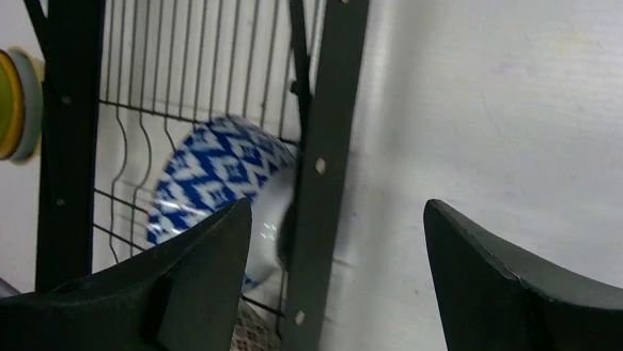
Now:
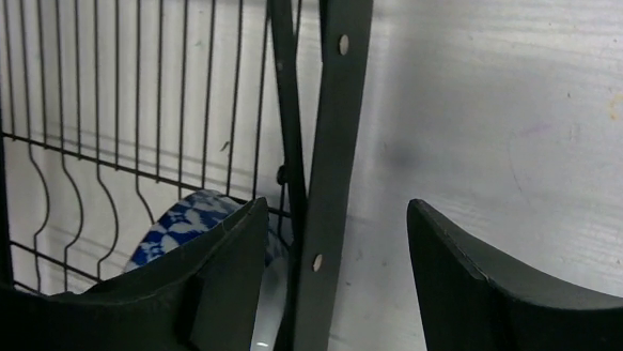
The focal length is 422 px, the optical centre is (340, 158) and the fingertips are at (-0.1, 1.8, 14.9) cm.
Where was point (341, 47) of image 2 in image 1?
out of view
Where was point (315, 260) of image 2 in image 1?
[317, 161]
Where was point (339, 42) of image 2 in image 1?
out of view
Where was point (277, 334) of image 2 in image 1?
[282, 219]
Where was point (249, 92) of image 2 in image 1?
[280, 58]
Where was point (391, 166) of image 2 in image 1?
[390, 110]
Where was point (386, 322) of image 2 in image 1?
[384, 249]
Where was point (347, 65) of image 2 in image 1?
[348, 13]
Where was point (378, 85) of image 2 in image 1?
[381, 46]
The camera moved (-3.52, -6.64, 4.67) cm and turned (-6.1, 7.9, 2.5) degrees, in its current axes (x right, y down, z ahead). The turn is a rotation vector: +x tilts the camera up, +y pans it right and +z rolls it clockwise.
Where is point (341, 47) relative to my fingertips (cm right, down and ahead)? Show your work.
Same point in image 1: out of view, so can't triangulate
Estimated depth ≈ 16.9 cm
Right of the camera = (x - centre x) × depth / focal length = (341 - 340) × 16.9 / 422 = 0.0 cm
Down from the camera = (y - centre y) × depth / focal length = (47 - 158) × 16.9 / 422 = -4.4 cm
From the fingertips = (right, down, depth) - fingertips = (0.0, -4.4, 16.9) - (-0.1, 1.8, 14.9) = (0.1, -6.2, 2.0) cm
Between the fingers? no
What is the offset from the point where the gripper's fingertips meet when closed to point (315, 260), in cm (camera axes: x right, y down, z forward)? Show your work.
Same point in image 1: (317, 161)
Lens distortion: small
Without the rotation = (317, 161) rotated by (6.1, -7.9, -2.5) degrees = (257, 118)
Disparity in y = 118 - 260 = -142 px
Pixels from centre = 118 - 158 = -40 px
Depth = (focal length × move down - pixels from centre × move ahead) / disparity = (422 × (-6.64) - (-40) × 4.67) / (-142) = (-2802.08 - (-186.8)) / (-142) = -2615.28 / (-142) = 18.4 cm
Right of the camera = (x - centre x) × depth / focal length = (315 - 340) × 18.4 / 422 = -1.1 cm
Down from the camera = (y - centre y) × depth / focal length = (260 - 158) × 18.4 / 422 = 4.4 cm
From the fingertips = (right, down, depth) - fingertips = (-1.1, 4.4, 18.4) - (-0.1, 1.8, 14.9) = (-1.0, 2.6, 3.5) cm
Between the fingers? no
